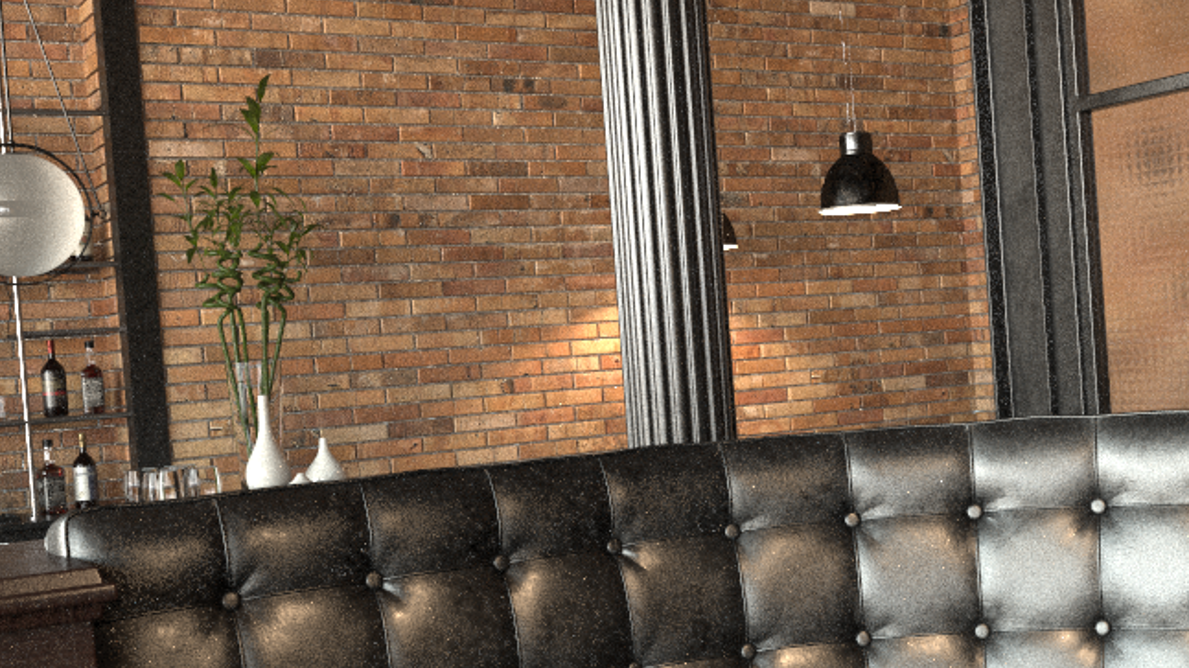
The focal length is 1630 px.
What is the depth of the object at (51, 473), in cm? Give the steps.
Opposite edges: (50, 439), (50, 517)
Actual size ≈ 29.3 cm
Size in the image = 517 - 439 = 78 px
Depth = focal length × actual size / size in the image = 1630 × 29.3 / 78 = 612.3 cm
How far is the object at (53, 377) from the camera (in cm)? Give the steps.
Opposite edges: (50, 338), (56, 417)
Actual size ≈ 30.0 cm
Size in the image = √((56 - 50)² + (417 - 338)²) = 79 px
Depth = focal length × actual size / size in the image = 1630 × 30.0 / 79 = 619.0 cm
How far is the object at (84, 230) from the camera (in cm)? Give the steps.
Opposite edges: (85, 191), (79, 260)
Actual size ≈ 26.7 cm
Size in the image = √((85 - 79)² + (260 - 191)²) = 69 px
Depth = focal length × actual size / size in the image = 1630 × 26.7 / 69 = 630.7 cm
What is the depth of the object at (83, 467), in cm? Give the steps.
Opposite edges: (80, 433), (86, 509)
Actual size ≈ 29.0 cm
Size in the image = √((86 - 80)² + (509 - 433)²) = 76 px
Depth = focal length × actual size / size in the image = 1630 × 29.0 / 76 = 622.0 cm
